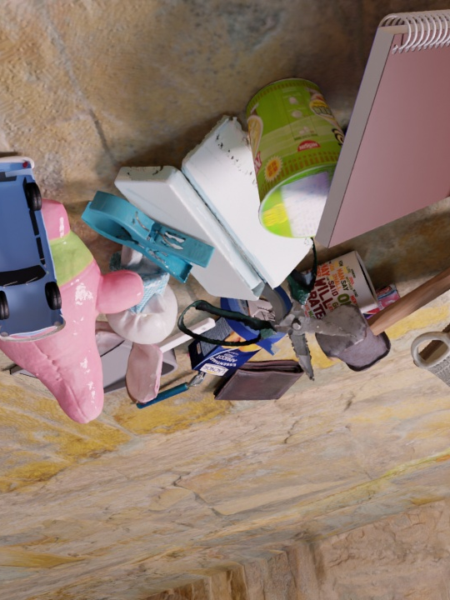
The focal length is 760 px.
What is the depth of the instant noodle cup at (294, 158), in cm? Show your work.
Opposite edges: (287, 79), (311, 238)
Real size parallel to the image plane ≈ 13.6 cm
Size in the image = √((311 − 287)² + (238 − 79)²) = 161 px
Distance from the camera = focal length × real size ÷ size in the image = 760 × 13.6 ÷ 161 = 64.2 cm
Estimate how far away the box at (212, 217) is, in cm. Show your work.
Opposite edges: (192, 149), (274, 288)
Real size parallel to the image plane ≈ 15.5 cm
Size in the image = √((274 − 192)² + (288 − 149)²) = 161 px
Distance from the camera = focal length × real size ÷ size in the image = 760 × 15.5 ÷ 161 = 73.2 cm
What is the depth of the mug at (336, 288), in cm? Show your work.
Opposite edges: (303, 305), (378, 305)
Real size parallel to the image plane ≈ 9.2 cm
Size in the image = 378 − 303 = 75 px
Distance from the camera = focal length × real size ÷ size in the image = 760 × 9.2 ÷ 75 = 93.2 cm
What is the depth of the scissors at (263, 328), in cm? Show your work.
Opposite edges: (178, 327), (316, 264)
Real size parallel to the image plane ≈ 16.6 cm
Size in the image = √((316 − 178)² + (327 − 264)²) = 152 px
Distance from the camera = focal length × real size ÷ size in the image = 760 × 16.6 ÷ 152 = 83.0 cm
